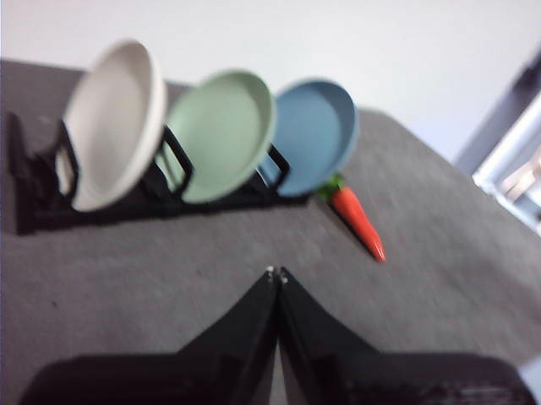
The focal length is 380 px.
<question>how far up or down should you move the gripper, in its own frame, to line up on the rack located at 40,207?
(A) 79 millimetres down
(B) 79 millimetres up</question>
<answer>A</answer>
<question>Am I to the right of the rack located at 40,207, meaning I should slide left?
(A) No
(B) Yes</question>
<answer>B</answer>
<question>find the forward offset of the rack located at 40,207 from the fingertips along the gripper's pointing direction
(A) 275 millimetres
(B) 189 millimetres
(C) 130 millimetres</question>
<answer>A</answer>
